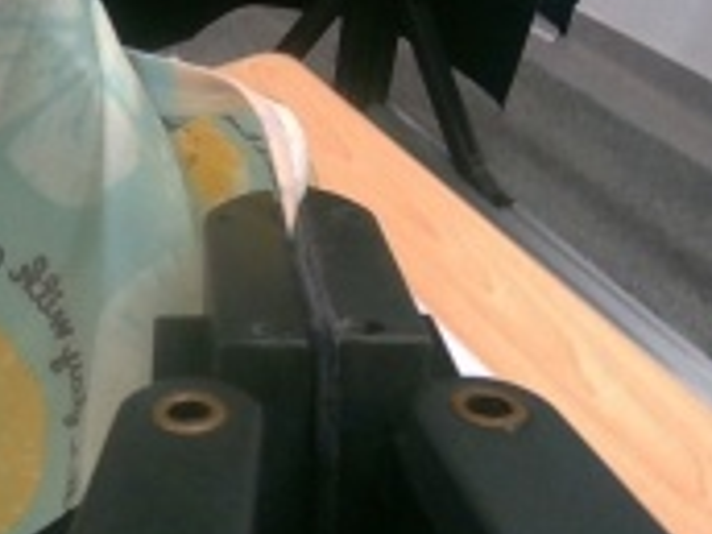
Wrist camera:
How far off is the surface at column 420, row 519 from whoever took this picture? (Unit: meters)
Maybe 0.076 meters.
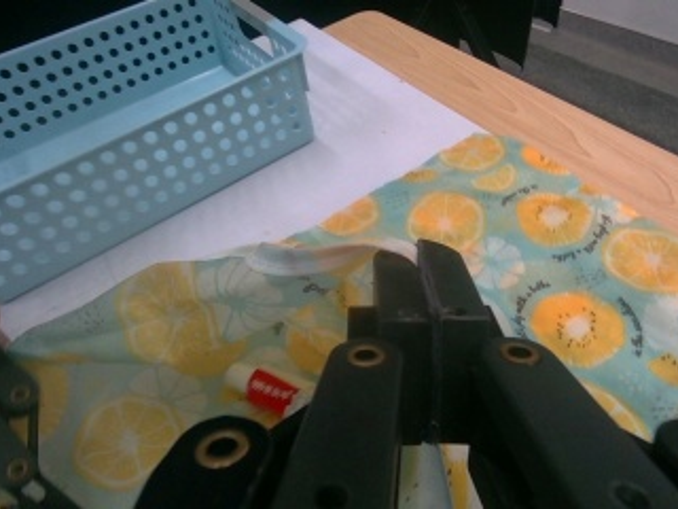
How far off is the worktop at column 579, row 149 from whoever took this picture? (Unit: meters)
Maybe 0.366 meters.
